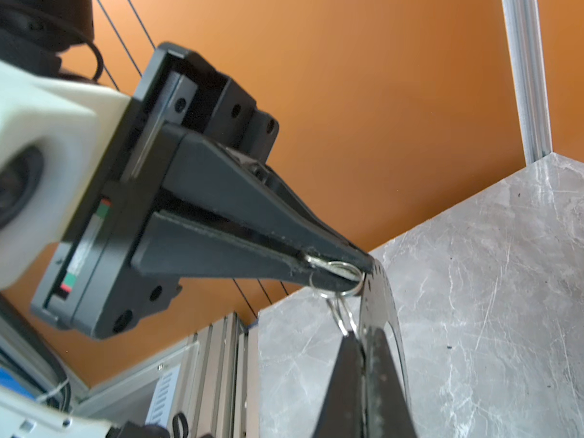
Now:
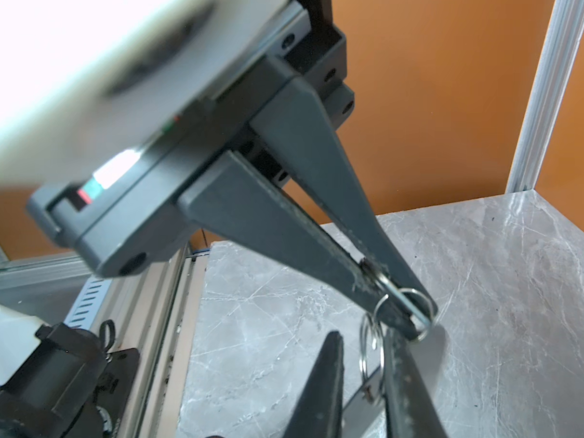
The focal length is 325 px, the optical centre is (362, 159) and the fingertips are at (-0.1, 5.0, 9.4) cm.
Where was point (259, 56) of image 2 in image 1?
[160, 126]
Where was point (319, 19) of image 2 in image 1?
[199, 75]
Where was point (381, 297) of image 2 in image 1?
[311, 272]
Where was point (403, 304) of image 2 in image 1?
[331, 271]
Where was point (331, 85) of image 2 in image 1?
[244, 117]
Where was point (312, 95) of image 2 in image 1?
[203, 142]
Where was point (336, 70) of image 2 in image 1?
[239, 105]
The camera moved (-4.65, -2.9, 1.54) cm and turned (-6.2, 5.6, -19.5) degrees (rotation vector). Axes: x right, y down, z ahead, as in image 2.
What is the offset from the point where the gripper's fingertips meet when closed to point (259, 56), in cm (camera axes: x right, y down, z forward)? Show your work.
Match in image 1: (160, 126)
Lens distortion: small
Corrected for the turn = (160, 126) rotated by (6.2, -5.6, 19.5) degrees = (138, 9)
Disparity in x = 138 - 259 = -121 px
Pixels from centre = 138 - 362 = -224 px
Depth = (focal length * move right - pixels from centre * move ahead) / disparity = (325 * (-4.65) - (-224) * 1.54) / (-121) = (-1511.25 - (-344.96)) / (-121) = -1166.29 / (-121) = 9.6 cm
Right of the camera = (x - centre x) * depth / focal length = (259 - 362) * 9.6 / 325 = -3.0 cm
Down from the camera = (y - centre y) * depth / focal length = (56 - 159) * 9.6 / 325 = -3.0 cm
From the fingertips = (right, down, depth) - fingertips = (-3.0, -3.0, 9.6) - (-0.1, 5.0, 9.4) = (-2.9, -8.0, 0.2) cm
Between the fingers? no
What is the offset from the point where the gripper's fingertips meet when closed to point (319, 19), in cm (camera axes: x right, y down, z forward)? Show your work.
Match in image 1: (199, 75)
Lens distortion: small
Corrected for the turn = (199, 75) rotated by (6.2, -5.6, 19.5) degrees = (197, -30)
Disparity in x = 197 - 319 = -122 px
Pixels from centre = 197 - 362 = -165 px
Depth = (focal length * move right - pixels from centre * move ahead) / disparity = (325 * (-4.65) - (-165) * 1.54) / (-122) = (-1511.25 - (-254.1)) / (-122) = -1257.15 / (-122) = 10.3 cm
Right of the camera ≈ -1.4 cm
Down from the camera ≈ -4.2 cm
From the fingertips = (right, down, depth) - fingertips = (-1.4, -4.2, 10.3) - (-0.1, 5.0, 9.4) = (-1.3, -9.2, 0.9) cm
Between the fingers? no
